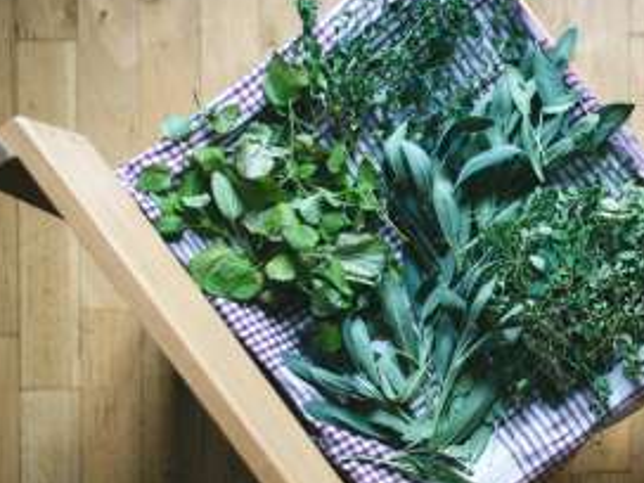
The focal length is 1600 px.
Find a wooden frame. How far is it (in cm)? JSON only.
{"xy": [197, 356], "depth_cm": 106.6}
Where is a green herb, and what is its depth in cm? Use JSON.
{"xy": [585, 282], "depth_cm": 119.0}
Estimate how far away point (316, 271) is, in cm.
120.0
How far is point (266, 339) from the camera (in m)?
1.215
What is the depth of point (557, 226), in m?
1.193
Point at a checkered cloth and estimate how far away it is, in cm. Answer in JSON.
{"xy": [531, 422], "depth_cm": 121.2}
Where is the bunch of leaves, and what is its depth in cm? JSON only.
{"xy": [275, 219], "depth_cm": 119.5}
